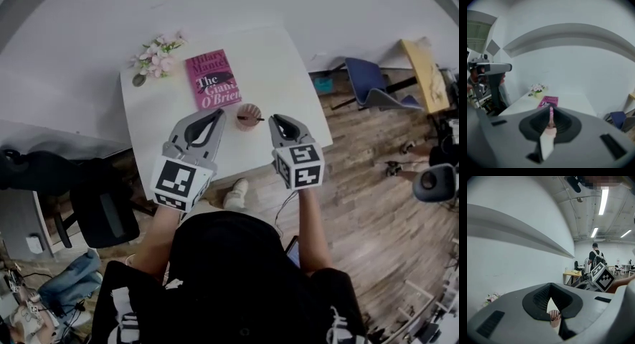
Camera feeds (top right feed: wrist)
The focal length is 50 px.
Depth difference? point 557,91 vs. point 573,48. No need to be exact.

20 cm

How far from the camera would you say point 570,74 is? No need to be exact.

52 cm

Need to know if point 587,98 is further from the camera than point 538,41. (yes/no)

yes

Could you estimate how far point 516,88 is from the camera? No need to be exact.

79 cm

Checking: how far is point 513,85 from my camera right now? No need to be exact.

74 cm

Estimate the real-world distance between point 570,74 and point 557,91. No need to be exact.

27 cm

